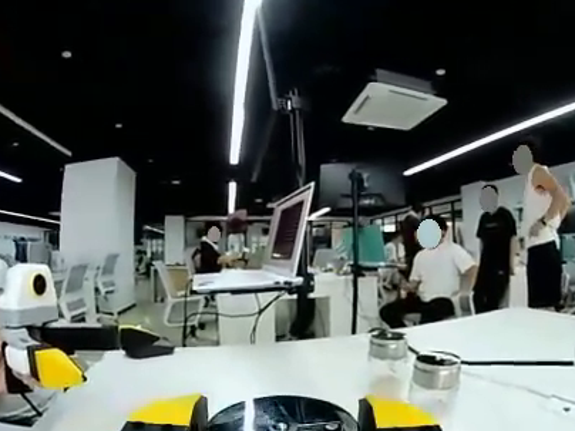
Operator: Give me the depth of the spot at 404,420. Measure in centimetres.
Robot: 7.2 cm
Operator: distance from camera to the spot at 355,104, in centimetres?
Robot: 293.3 cm
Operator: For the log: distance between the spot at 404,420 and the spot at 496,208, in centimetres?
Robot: 330.8 cm
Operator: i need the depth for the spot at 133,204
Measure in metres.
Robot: 4.360 m
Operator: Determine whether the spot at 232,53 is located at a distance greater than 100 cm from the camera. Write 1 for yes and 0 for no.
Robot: 1
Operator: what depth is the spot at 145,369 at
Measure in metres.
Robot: 0.394 m
